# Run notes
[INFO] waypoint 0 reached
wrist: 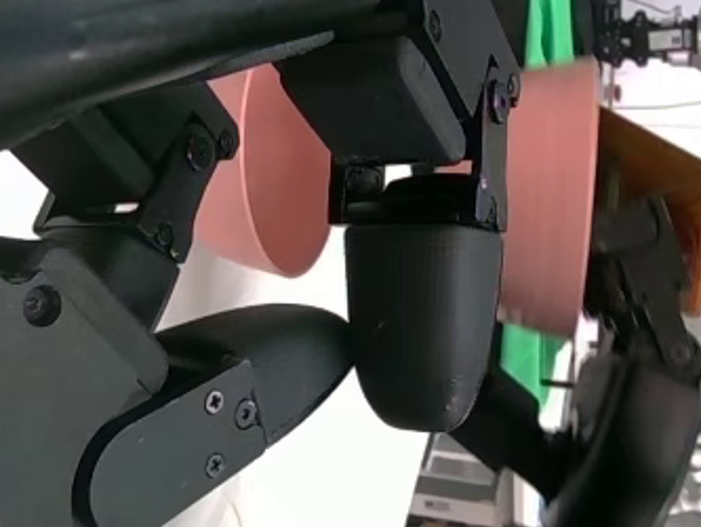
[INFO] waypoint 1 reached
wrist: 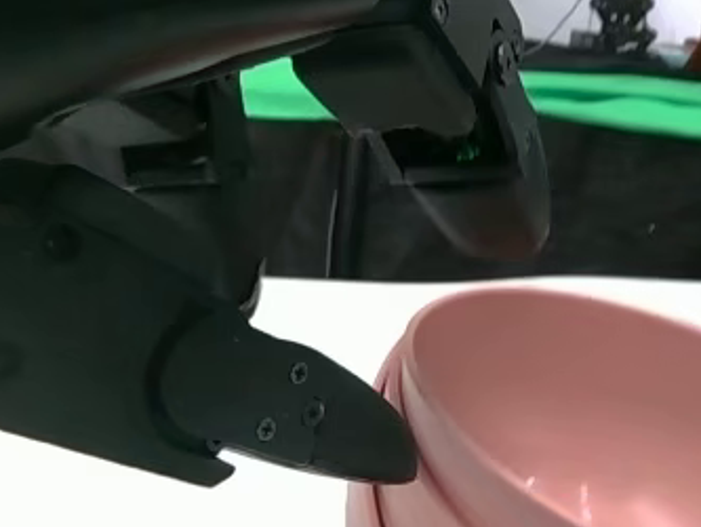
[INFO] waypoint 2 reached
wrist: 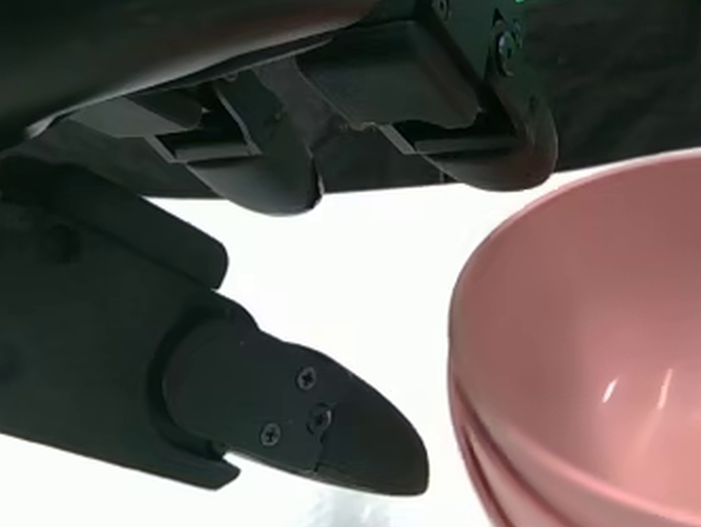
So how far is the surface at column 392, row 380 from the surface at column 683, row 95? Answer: 553 mm
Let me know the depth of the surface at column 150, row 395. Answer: 103 mm
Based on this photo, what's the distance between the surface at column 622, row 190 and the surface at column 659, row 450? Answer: 62 mm
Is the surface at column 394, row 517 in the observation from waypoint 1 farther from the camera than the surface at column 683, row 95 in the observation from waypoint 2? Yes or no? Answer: No
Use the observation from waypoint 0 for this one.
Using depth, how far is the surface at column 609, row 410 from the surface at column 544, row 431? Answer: 32 mm
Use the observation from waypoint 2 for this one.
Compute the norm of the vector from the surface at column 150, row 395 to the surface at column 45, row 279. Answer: 20 mm
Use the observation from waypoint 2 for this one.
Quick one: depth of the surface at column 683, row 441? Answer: 194 mm
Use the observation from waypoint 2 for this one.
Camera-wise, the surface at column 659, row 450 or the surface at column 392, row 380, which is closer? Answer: The surface at column 659, row 450
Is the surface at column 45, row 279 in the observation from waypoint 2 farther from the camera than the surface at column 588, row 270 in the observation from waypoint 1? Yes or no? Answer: No
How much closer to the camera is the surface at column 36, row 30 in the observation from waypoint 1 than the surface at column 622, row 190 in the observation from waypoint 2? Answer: 137 mm
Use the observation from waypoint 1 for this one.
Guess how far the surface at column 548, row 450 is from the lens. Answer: 224 mm
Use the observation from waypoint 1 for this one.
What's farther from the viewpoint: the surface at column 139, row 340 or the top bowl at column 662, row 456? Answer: The top bowl at column 662, row 456
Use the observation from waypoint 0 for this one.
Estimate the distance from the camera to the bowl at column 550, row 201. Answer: 286 mm
